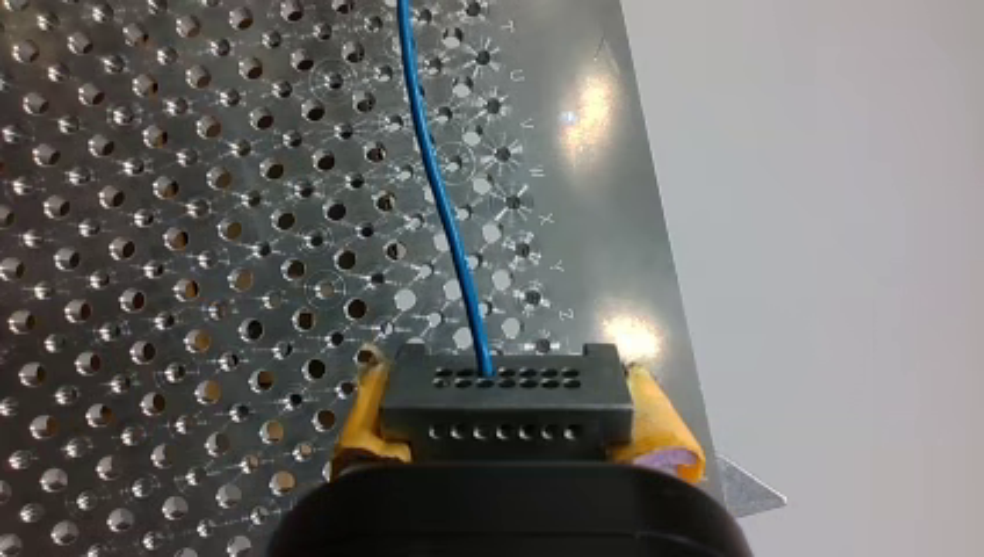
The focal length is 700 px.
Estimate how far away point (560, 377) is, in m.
0.12
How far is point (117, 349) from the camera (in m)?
0.26
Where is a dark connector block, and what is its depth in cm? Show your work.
Position in the image: (544, 411)
Endpoints: (381, 405), (629, 401)
Size in pixels = sqrt((629 - 381)^2 + (405 - 401)^2) = 248 px
True size: about 4.2 cm
Distance = focal length * true size / size in pixels = 700 * 4.2 / 248 = 11.9 cm
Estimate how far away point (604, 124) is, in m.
0.29
